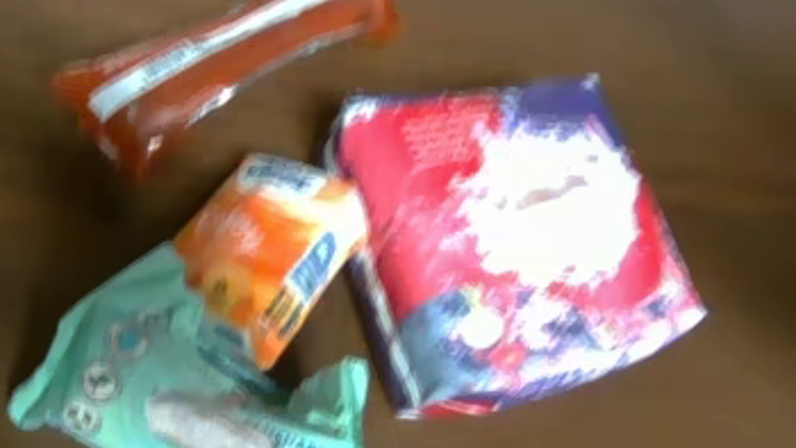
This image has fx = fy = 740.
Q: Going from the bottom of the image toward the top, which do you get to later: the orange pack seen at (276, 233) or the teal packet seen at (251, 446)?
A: the orange pack
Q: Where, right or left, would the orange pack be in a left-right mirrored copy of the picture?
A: right
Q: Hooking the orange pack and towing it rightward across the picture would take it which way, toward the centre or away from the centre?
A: toward the centre
